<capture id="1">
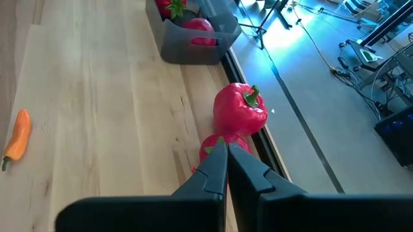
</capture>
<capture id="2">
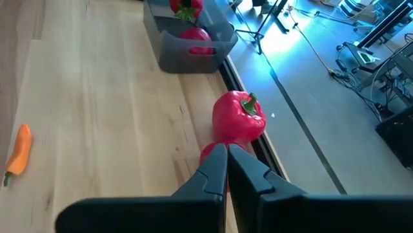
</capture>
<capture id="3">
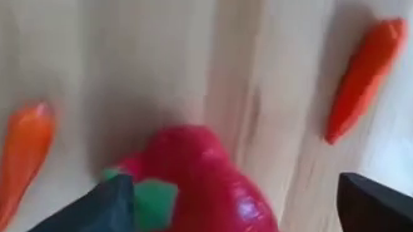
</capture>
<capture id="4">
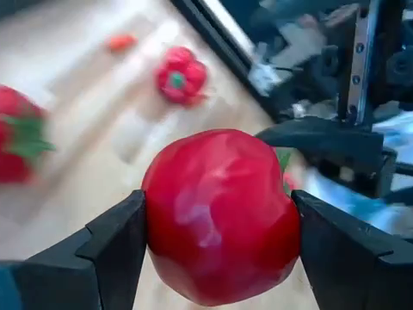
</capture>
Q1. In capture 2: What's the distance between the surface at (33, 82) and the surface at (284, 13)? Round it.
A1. about 363 centimetres

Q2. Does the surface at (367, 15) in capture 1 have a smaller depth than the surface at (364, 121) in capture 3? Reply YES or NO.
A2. NO

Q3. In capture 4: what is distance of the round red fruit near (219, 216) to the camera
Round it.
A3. about 9 centimetres

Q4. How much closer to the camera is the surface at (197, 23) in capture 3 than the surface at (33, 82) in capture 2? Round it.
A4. 15 centimetres

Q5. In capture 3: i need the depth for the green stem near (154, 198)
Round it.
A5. about 12 centimetres

